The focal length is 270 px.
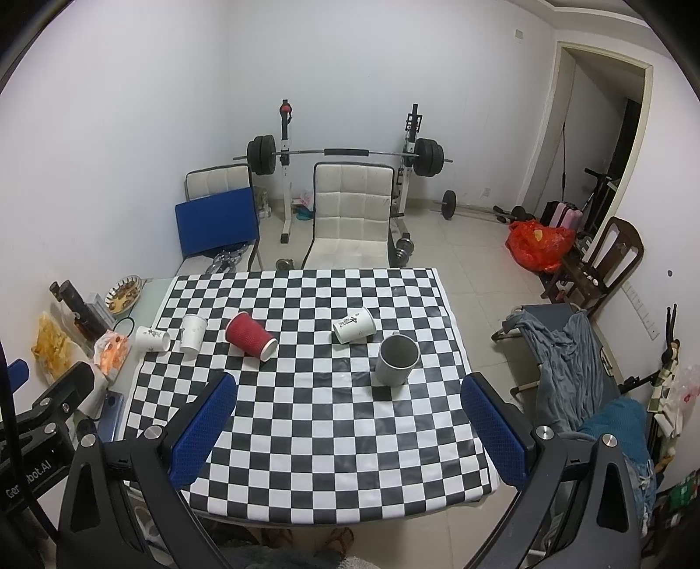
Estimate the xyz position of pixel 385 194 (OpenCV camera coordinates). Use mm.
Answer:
(193, -528, 1309)

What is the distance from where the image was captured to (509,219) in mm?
2617

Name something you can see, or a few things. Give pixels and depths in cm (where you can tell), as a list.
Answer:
- wooden chair (604, 267)
- grey mug (396, 359)
- red paper cup (250, 336): 59.8 cm
- checkered cloth (320, 438): 51.4 cm
- white paper cup (152, 338): 57.9 cm

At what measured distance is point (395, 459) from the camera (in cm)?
48.5

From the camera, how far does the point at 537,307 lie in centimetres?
141.9

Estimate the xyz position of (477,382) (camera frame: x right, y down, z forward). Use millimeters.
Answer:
(53, 35, 97)

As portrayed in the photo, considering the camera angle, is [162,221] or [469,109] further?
[469,109]

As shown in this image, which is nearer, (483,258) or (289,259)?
(289,259)

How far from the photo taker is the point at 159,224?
1.060 metres

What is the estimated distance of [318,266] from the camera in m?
1.342

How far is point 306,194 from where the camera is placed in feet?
7.763

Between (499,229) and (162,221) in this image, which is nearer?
(162,221)

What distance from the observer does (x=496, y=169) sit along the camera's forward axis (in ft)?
7.731

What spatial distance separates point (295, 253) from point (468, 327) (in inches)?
54.56

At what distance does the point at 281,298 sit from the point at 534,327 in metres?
1.379

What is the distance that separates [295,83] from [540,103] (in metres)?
2.440

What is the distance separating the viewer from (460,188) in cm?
254.1

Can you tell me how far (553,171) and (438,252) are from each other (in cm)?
198.1
